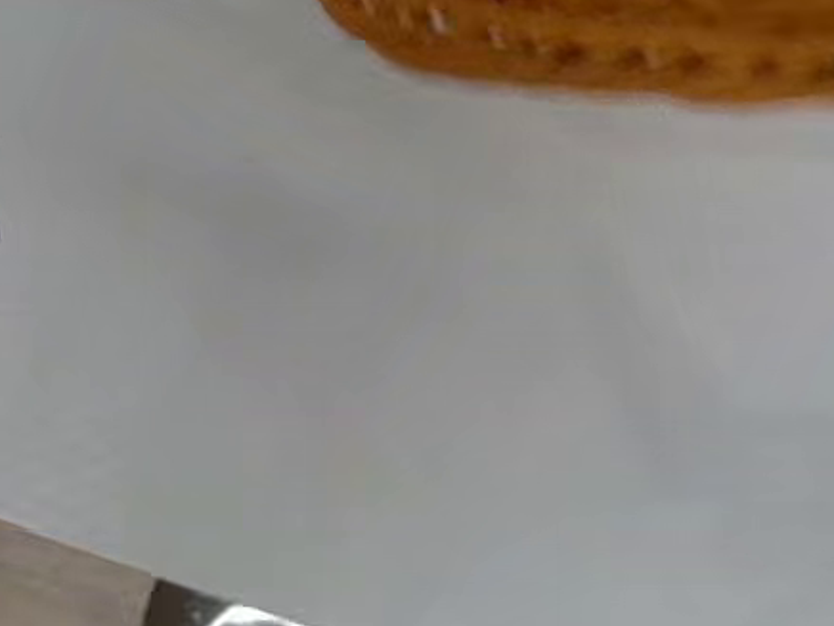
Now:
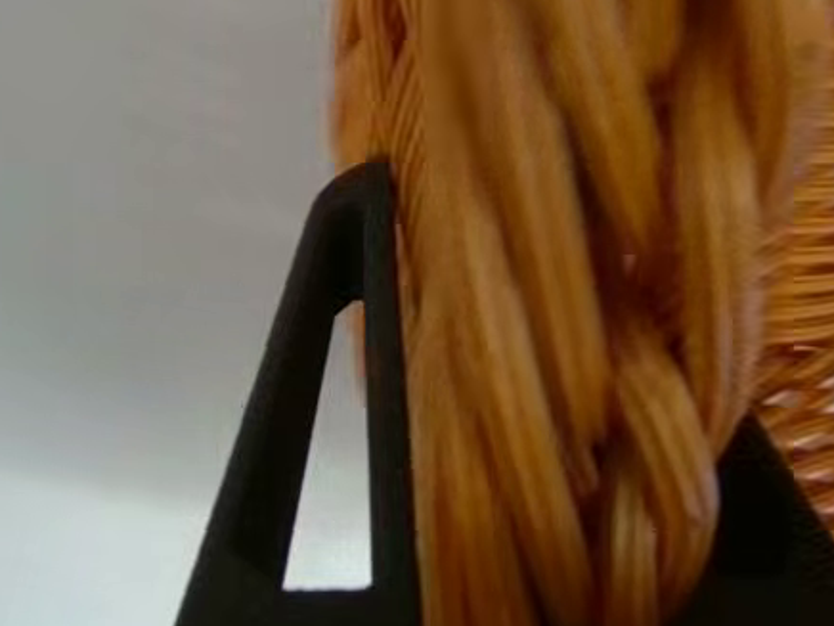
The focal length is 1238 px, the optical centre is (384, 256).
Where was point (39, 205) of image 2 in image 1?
out of view
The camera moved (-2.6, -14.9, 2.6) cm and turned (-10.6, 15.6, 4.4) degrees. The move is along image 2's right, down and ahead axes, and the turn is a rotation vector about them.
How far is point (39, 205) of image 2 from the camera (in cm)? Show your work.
Same point in image 1: out of view, so can't triangulate
Estimated depth ≈ 20.4 cm
